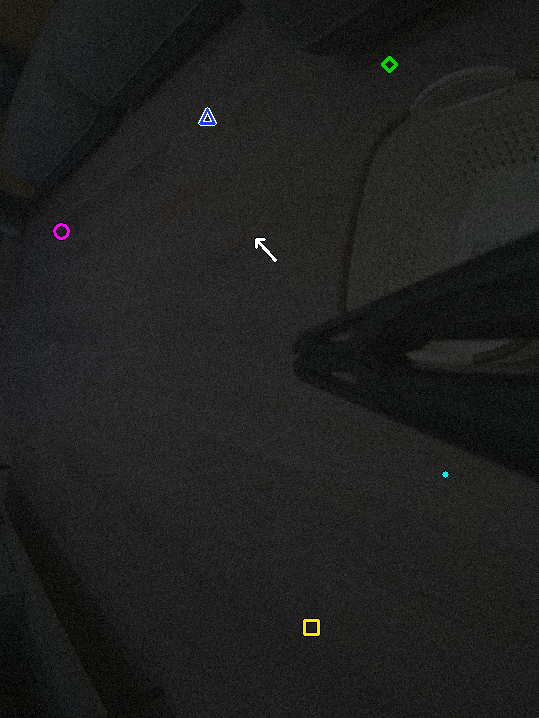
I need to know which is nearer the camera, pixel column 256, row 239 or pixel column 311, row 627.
pixel column 311, row 627
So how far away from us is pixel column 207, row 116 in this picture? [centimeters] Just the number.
117
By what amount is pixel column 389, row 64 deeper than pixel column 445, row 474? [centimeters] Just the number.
16
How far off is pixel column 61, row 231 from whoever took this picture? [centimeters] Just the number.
235
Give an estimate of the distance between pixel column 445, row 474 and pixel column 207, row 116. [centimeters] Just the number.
119
